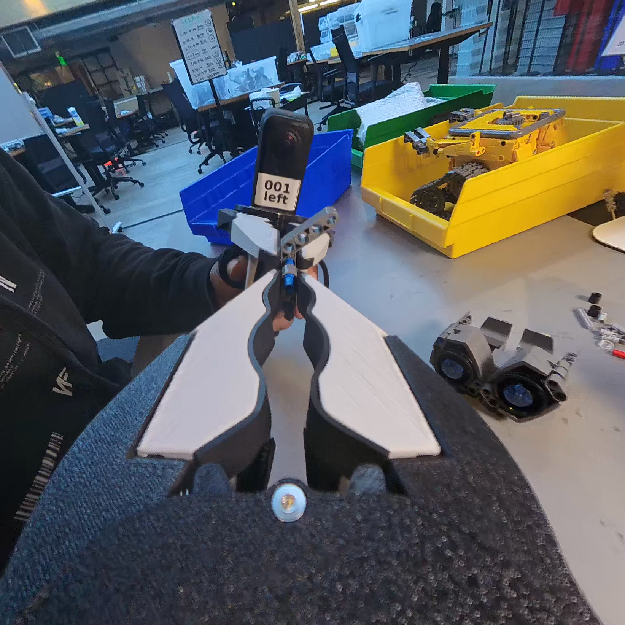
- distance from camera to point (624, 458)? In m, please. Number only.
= 0.208
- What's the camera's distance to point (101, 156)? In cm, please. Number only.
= 355.1
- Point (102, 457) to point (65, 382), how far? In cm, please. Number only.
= 23.8
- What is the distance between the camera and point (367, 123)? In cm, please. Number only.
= 68.0
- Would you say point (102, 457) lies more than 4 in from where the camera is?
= nope
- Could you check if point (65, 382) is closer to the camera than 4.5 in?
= nope
